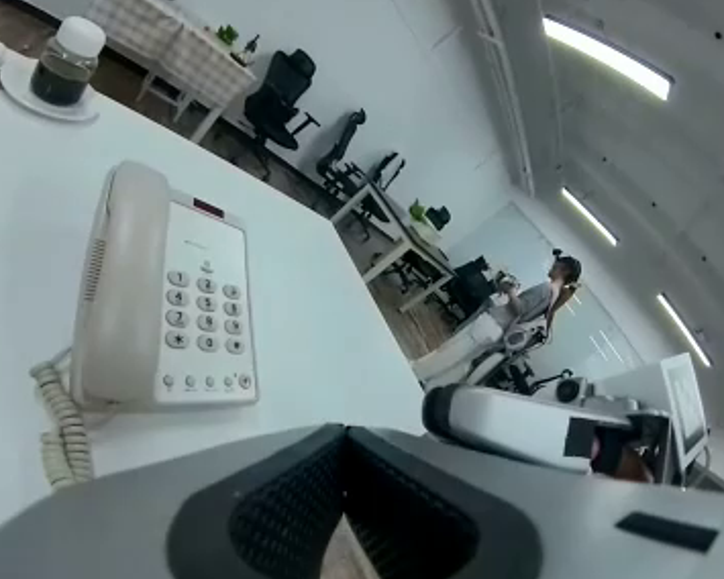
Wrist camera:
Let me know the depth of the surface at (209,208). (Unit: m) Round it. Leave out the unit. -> 0.3
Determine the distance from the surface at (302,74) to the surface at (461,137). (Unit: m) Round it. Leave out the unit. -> 2.4
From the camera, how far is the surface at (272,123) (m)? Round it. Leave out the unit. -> 2.3
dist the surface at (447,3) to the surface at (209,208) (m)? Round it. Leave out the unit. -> 3.6
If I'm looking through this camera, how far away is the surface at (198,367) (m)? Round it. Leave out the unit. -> 0.2
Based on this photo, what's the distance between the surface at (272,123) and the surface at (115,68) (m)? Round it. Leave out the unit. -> 1.3
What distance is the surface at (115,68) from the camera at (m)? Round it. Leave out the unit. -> 1.5
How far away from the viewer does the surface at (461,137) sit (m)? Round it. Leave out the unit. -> 3.8
